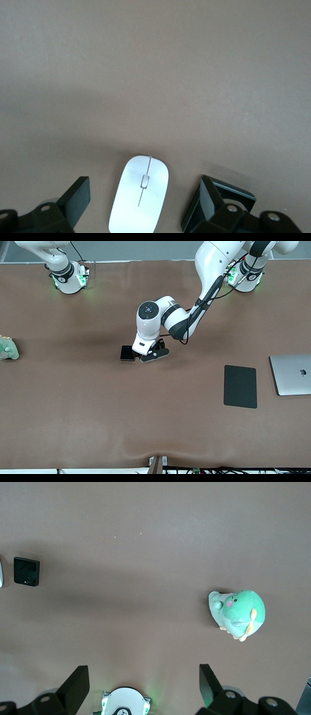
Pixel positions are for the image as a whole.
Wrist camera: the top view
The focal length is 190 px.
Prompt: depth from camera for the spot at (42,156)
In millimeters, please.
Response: approx. 226 millimeters

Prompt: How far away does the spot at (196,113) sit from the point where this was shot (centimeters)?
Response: approx. 23.4 centimeters

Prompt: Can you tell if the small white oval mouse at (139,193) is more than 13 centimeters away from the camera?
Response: yes

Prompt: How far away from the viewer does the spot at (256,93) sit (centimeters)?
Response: approx. 23.6 centimeters

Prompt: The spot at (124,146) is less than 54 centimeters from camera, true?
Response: yes

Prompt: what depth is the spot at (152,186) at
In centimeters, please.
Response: approx. 21.4 centimeters

